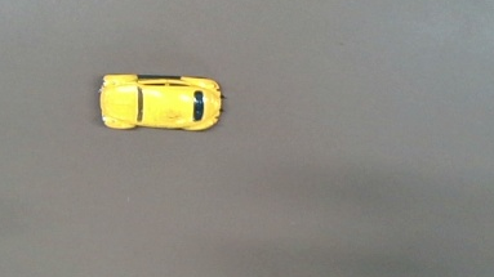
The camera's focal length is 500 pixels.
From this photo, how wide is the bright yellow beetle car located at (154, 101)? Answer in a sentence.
The physical width of the bright yellow beetle car located at (154, 101) comes out to 4.4 cm.
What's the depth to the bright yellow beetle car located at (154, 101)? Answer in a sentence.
The z-distance from the camera to the bright yellow beetle car located at (154, 101) is 41.7 cm.
